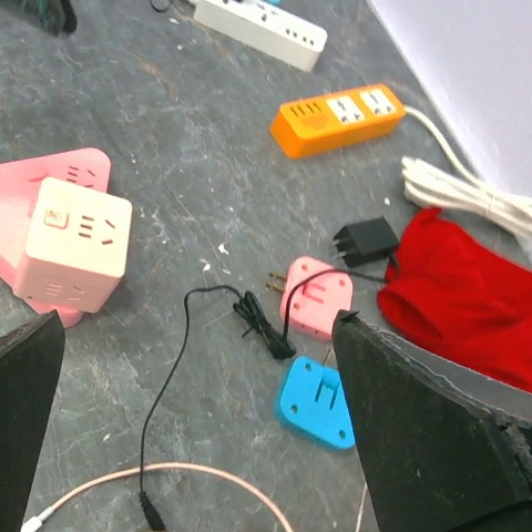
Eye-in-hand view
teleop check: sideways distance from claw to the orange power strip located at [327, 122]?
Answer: My estimate is 13.0 cm right.
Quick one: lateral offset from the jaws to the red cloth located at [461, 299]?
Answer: Looks like 22.0 cm right.
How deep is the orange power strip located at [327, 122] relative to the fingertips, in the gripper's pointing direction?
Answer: I'd say 34.6 cm.
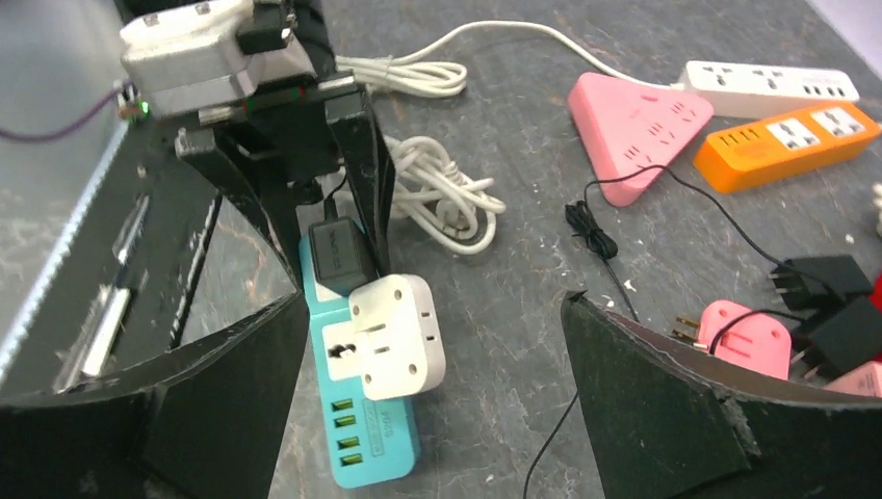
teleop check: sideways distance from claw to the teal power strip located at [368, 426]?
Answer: My estimate is 3.9 cm left.
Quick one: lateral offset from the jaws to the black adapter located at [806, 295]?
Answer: Looks like 27.2 cm right.
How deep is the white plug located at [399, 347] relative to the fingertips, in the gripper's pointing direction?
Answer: I'd say 2.8 cm.
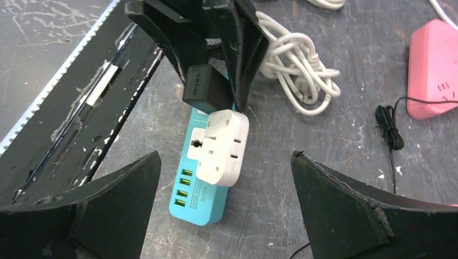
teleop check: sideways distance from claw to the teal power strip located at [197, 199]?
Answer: My estimate is 2.8 cm left.
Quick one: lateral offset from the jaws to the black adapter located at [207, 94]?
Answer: Looks like 1.6 cm left.
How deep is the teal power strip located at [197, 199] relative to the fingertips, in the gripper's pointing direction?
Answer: I'd say 1.2 cm.
